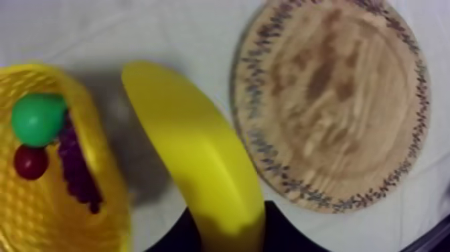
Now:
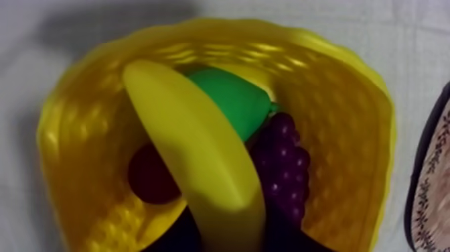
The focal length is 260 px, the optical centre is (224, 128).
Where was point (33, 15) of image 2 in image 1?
out of view
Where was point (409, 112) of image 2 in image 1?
[221, 80]
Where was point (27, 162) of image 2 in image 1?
out of view
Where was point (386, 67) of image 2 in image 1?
[180, 51]
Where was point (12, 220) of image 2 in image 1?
out of view
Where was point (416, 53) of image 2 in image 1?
[212, 26]
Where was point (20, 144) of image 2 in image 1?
out of view
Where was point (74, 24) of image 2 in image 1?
out of view
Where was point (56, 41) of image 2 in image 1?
out of view
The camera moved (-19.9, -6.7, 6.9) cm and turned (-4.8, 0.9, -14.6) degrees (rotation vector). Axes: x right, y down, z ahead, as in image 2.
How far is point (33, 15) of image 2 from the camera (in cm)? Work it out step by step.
Same point in image 1: out of view, so can't triangulate
Estimated depth: about 19.3 cm
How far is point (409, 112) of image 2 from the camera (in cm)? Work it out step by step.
Same point in image 1: (221, 80)
Lens distortion: too large to triangulate
Estimated depth: about 23.7 cm
